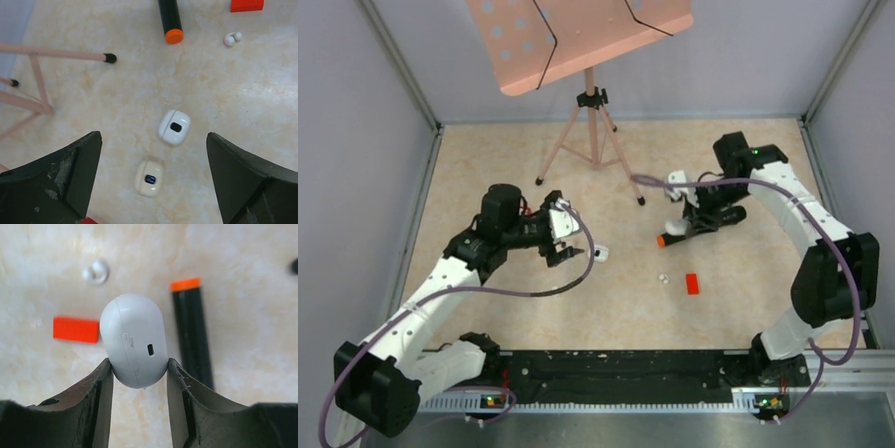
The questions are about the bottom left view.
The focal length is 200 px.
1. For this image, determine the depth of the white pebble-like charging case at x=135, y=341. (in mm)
121 millimeters
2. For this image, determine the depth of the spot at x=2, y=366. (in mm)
249 millimeters
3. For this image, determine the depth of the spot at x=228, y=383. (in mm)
266 millimeters
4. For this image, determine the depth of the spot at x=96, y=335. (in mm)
233 millimeters
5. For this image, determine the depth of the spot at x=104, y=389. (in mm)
110 millimeters
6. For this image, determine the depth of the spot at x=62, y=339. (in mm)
230 millimeters
